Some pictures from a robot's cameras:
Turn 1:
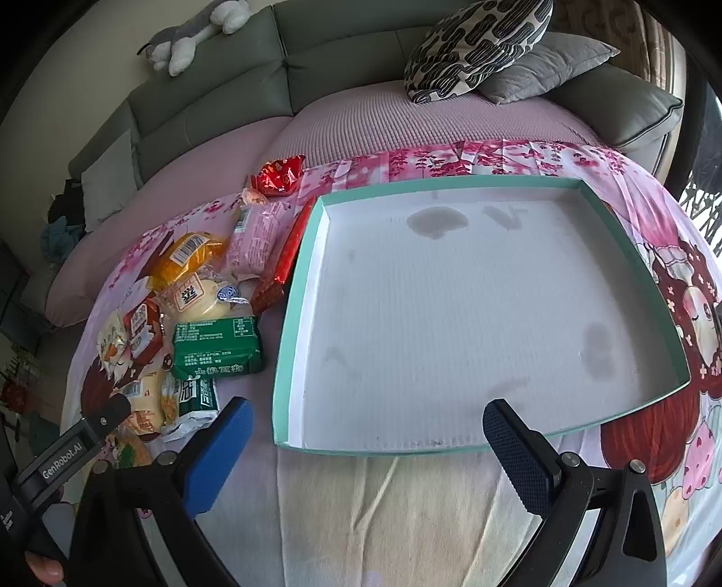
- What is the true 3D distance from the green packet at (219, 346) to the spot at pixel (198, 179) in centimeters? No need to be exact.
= 58
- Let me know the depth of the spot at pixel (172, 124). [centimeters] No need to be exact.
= 71
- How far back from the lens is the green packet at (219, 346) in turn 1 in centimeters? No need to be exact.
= 19
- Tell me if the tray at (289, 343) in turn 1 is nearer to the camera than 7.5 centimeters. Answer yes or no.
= no
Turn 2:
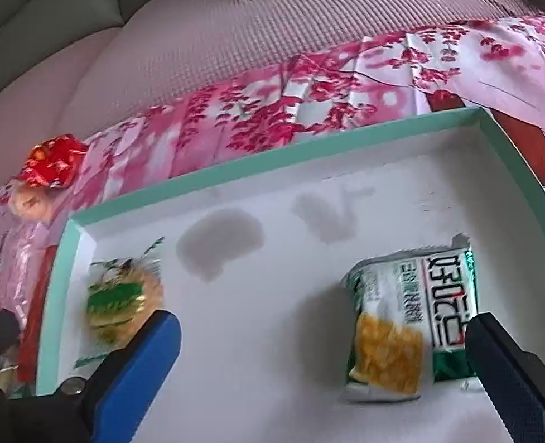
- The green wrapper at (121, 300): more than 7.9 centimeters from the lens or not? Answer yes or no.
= yes
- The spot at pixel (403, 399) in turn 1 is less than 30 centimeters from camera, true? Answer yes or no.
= yes
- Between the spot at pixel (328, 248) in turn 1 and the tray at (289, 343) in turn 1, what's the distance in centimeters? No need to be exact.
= 11
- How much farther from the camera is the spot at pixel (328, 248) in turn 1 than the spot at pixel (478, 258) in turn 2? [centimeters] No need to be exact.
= 10
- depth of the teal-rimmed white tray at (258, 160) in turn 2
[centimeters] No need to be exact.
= 20
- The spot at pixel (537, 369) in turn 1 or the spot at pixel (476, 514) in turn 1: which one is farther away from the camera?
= spot at pixel (537, 369) in turn 1
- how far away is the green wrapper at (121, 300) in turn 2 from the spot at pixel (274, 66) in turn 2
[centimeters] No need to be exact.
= 26
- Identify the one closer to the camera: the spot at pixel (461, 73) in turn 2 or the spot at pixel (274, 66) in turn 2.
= spot at pixel (461, 73) in turn 2
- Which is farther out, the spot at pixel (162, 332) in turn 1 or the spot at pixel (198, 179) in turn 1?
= spot at pixel (198, 179) in turn 1
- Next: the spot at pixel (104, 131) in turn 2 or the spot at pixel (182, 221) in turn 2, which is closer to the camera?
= spot at pixel (182, 221) in turn 2
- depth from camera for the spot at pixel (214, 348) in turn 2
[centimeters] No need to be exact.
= 17
